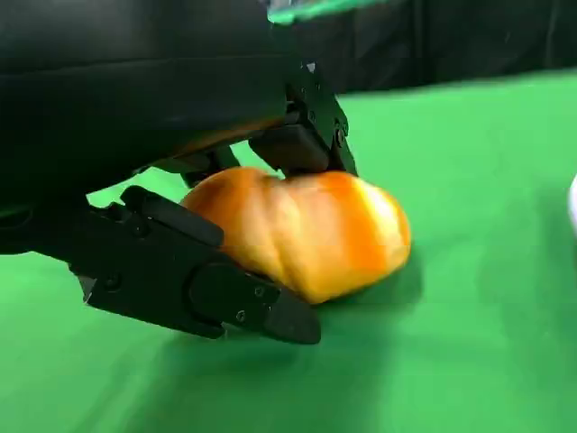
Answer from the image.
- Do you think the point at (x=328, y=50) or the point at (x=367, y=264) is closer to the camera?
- The point at (x=367, y=264)
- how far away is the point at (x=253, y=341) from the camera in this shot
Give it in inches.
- Approximately 5.5 inches
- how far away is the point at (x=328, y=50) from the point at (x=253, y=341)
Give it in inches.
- Approximately 26.5 inches
